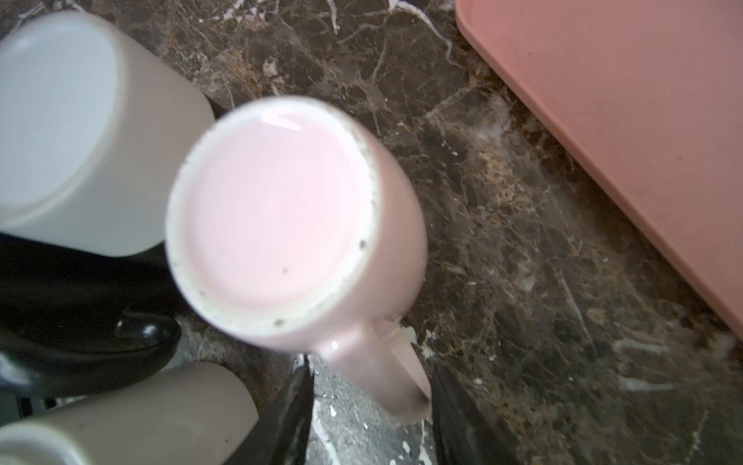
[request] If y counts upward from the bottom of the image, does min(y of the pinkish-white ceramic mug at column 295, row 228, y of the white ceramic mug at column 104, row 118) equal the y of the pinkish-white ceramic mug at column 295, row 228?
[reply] yes
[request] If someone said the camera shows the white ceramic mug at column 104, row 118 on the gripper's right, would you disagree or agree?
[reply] disagree
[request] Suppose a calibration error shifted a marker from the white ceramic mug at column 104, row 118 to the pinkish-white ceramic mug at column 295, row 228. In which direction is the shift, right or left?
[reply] right
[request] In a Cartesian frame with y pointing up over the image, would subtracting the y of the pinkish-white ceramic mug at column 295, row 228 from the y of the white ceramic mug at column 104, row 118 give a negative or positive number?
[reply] positive
